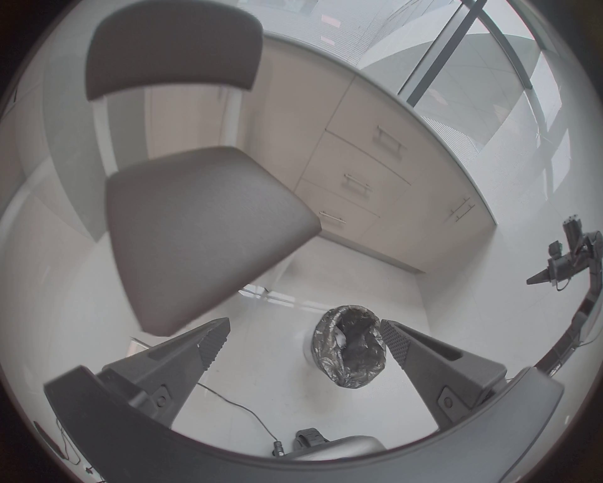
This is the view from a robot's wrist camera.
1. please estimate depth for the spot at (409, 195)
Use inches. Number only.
26.0
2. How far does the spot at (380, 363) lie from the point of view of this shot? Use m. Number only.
0.397
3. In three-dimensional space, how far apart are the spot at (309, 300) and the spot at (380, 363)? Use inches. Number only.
16.0
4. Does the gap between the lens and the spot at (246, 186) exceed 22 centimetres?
yes
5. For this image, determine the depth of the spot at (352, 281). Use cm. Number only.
91.6
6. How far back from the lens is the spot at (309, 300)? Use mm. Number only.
735
